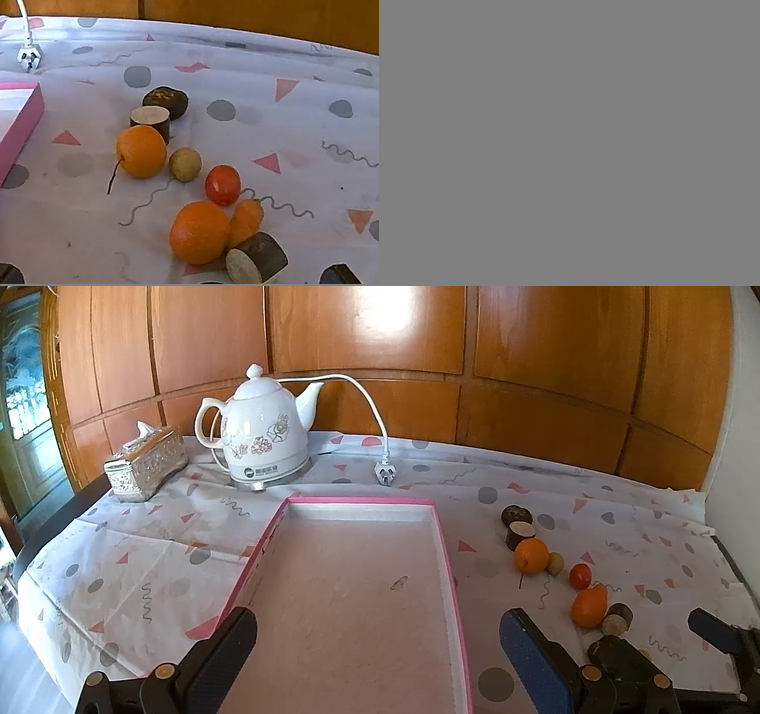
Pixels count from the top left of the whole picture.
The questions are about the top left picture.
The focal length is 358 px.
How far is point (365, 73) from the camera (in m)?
0.45
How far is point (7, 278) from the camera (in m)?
0.09
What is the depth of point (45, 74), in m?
0.39
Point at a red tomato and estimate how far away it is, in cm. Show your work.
Location: (223, 184)
Edges: (204, 186), (241, 186)
Apparent size = 241 - 204 = 37 px
Actual size: about 2.7 cm
Distance from the camera = focal length * actual size / apparent size = 358 * 2.7 / 37 = 26.1 cm
